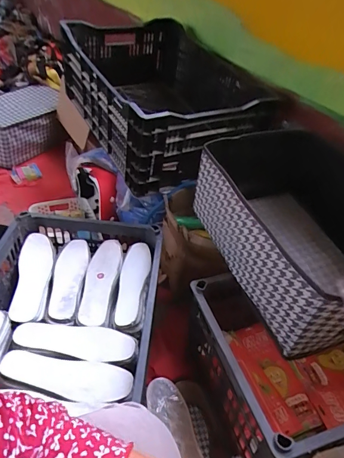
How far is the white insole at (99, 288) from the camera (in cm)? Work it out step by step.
Edge pixels: (110, 239), (90, 326)
Physical size ≈ 19.2 cm
Apparent size = √((110 - 90)² + (326 - 239)²) = 89 px
Focal length ≈ 360 px
Depth = focal length × physical size / apparent size = 360 × 19.2 / 89 = 77.7 cm
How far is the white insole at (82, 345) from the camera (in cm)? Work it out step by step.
Edge pixels: (12, 338), (137, 347)
Physical size ≈ 23.0 cm
Apparent size = √((137 - 12)² + (347 - 338)²) = 125 px
Depth = focal length × physical size / apparent size = 360 × 23.0 / 125 = 66.2 cm
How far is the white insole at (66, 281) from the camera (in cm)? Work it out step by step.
Edge pixels: (78, 239), (57, 322)
Physical size ≈ 18.4 cm
Apparent size = √((78 - 57)² + (322 - 239)²) = 86 px
Depth = focal length × physical size / apparent size = 360 × 18.4 / 86 = 77.0 cm
